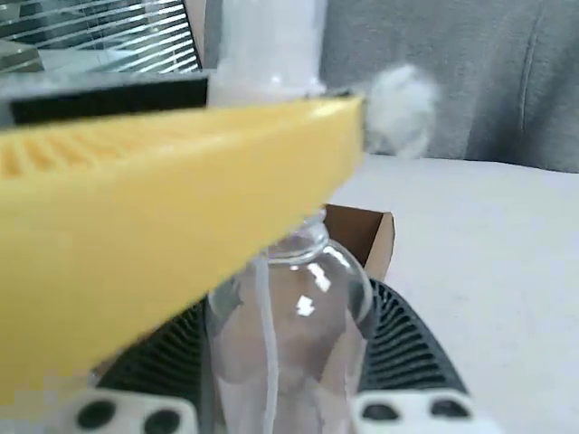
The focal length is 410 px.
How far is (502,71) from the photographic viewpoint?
0.423m

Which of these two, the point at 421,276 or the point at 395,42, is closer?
the point at 421,276

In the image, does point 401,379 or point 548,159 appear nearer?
point 401,379

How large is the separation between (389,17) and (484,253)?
25.3 cm

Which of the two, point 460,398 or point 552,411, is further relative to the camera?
point 552,411

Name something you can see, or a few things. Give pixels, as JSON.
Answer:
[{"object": "clear bottle", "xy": [291, 311]}]

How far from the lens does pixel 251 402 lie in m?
0.100

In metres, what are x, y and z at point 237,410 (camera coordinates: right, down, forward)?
(-0.014, 0.048, 0.102)

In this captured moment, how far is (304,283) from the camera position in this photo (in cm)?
9.4

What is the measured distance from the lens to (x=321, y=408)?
4.00 inches

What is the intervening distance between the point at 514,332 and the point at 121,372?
0.243m

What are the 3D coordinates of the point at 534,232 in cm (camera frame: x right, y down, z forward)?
(18.9, 1.2, 32.5)

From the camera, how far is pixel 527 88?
431mm

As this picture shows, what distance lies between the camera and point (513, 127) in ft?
1.494

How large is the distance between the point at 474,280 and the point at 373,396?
238 millimetres

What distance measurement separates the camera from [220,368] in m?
0.098

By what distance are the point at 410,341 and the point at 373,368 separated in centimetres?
1.2

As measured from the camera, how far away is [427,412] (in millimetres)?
73
